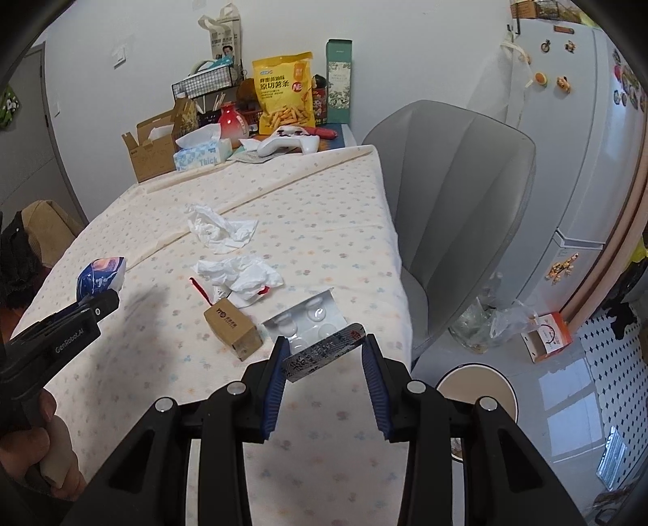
1. Who's farther from the camera here, point (396, 370) or point (537, 279)?
Point (537, 279)
2. How much farther away does point (460, 244) sit than point (163, 220)? No need to be exact.
Around 10 cm
3. is point (192, 341) nearer to camera compared to point (408, 388)
Reply YES or NO.
NO
